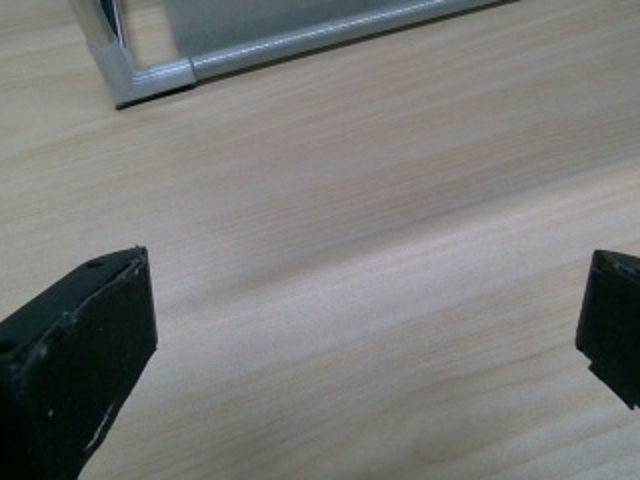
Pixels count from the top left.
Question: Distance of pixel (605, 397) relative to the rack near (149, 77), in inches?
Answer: approximately 7.9 in

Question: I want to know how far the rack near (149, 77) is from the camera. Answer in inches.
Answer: approximately 7.3 in

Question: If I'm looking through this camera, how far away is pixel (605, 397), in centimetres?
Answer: approximately 12.2 cm

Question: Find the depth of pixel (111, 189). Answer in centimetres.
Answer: approximately 16.8 cm

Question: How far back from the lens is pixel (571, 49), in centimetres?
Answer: approximately 19.7 cm

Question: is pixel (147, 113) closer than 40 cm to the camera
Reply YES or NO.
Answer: YES

